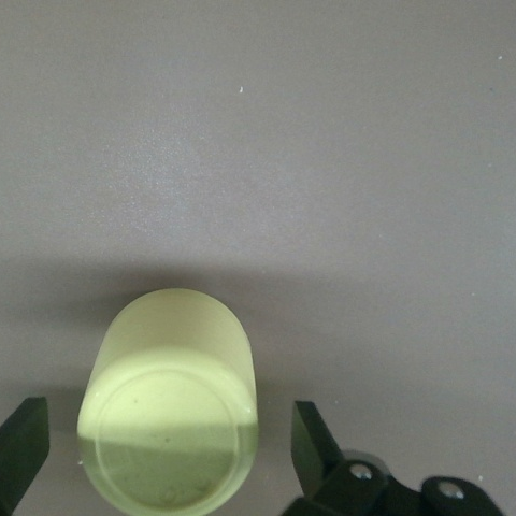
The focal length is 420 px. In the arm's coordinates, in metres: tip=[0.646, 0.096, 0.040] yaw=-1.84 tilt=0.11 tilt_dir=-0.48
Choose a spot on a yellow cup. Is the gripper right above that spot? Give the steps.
Yellow cup: at (169, 367)
Spot straight below the gripper: (174, 411)
Error right in the picture ≈ 0.001 m
Error up in the picture ≈ 0.027 m
Picture right, in the arm's axes = (cos(yaw), sin(yaw)) = (cos(-1.84), sin(-1.84)) = (-0.266, -0.964)
Picture up, in the arm's axes = (-sin(yaw), cos(yaw)) = (0.964, -0.266)
Move = error right × picture right + error up × picture up = 0.001 × (-0.266, -0.964) + 0.027 × (0.964, -0.266) = (0.026, -0.008) m
New position = tip + move = (0.646, 0.096) + (0.026, -0.008) = (0.672, 0.088) m
Distance to move = √(0.026² + (-0.008)²) = 0.027 m
Lined up (within 0.02 m)? 0.027 ≥ 0.02, so no
